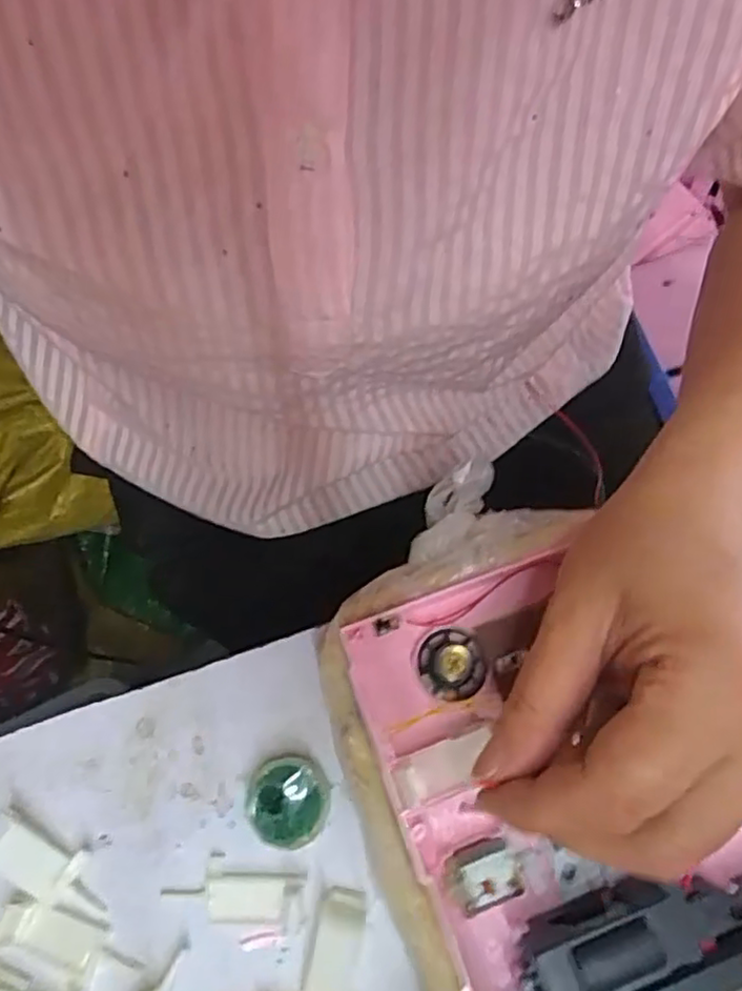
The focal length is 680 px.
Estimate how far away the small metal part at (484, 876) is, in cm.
24.3
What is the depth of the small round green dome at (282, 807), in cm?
28.3
